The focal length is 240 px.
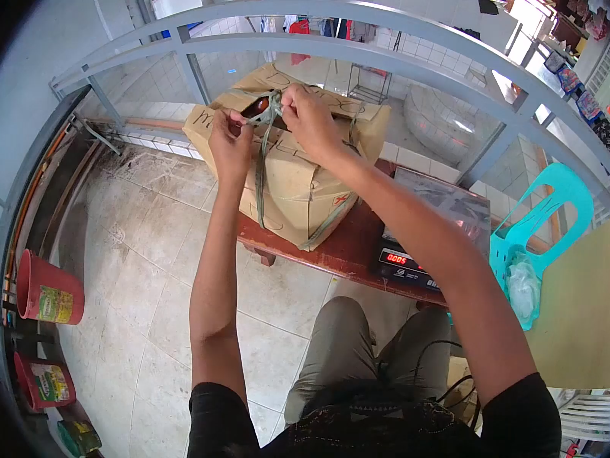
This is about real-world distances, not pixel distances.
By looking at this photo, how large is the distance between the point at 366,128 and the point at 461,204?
401mm

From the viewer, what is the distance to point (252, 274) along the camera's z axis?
3.506 feet

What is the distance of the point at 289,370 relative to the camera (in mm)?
920

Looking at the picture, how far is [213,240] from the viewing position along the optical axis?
31.1 cm

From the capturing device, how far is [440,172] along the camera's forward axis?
1143 mm

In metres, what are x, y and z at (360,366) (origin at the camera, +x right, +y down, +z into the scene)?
(0.124, 0.323, 0.469)

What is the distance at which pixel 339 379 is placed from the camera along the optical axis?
17.54 inches

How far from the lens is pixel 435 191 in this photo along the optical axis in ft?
1.938

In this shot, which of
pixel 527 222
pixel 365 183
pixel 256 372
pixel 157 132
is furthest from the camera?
pixel 157 132

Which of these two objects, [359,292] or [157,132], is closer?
[359,292]

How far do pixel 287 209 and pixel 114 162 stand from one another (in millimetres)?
1999

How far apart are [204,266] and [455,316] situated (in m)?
0.329

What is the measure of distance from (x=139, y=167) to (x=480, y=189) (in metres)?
2.340

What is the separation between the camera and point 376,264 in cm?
64.2

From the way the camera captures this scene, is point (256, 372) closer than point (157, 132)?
Yes

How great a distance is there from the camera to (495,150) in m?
1.560

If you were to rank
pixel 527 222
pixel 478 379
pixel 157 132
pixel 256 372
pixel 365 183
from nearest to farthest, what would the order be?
pixel 478 379 → pixel 365 183 → pixel 527 222 → pixel 256 372 → pixel 157 132

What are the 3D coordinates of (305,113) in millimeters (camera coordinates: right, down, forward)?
(-2, -157, 292)

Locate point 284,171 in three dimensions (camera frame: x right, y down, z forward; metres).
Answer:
(-0.034, -0.096, 0.382)

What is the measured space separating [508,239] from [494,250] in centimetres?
10.4

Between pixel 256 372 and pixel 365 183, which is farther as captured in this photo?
pixel 256 372

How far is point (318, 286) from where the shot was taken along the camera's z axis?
103.4 centimetres

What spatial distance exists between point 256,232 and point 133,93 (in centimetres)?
248.4
